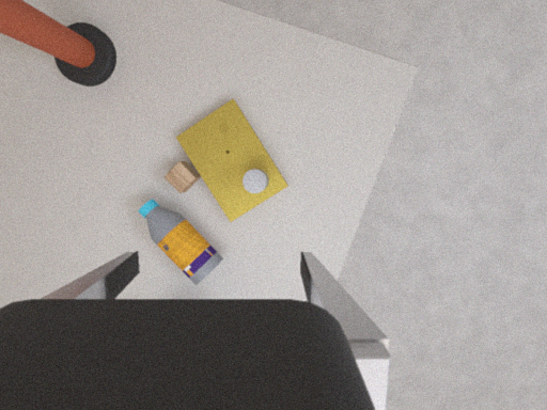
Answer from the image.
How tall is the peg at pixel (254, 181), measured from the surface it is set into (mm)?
45
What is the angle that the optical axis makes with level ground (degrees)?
83
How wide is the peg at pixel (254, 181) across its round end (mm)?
34
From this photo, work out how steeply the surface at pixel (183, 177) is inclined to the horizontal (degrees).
1
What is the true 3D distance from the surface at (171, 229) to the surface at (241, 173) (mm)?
133
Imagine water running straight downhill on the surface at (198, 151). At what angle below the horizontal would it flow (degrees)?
0
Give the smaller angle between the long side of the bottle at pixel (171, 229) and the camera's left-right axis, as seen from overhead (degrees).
47
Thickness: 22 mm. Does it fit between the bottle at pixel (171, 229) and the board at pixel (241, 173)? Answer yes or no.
yes
